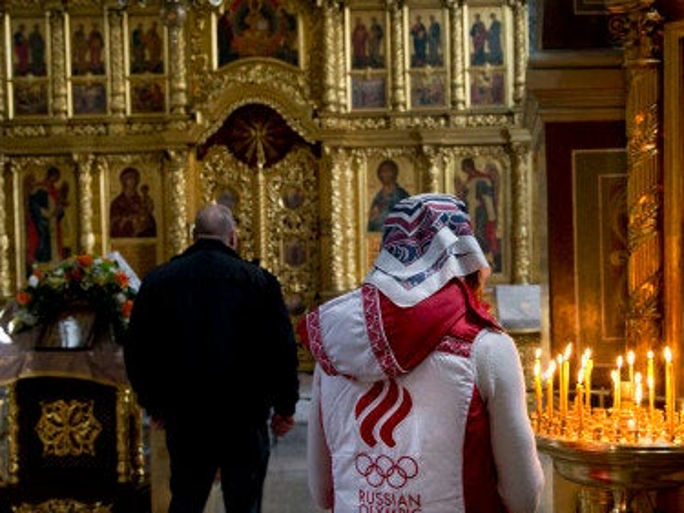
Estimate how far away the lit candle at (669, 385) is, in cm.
318.9
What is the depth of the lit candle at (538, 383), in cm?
324.4
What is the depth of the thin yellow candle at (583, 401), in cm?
322.5
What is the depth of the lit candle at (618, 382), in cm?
323.8
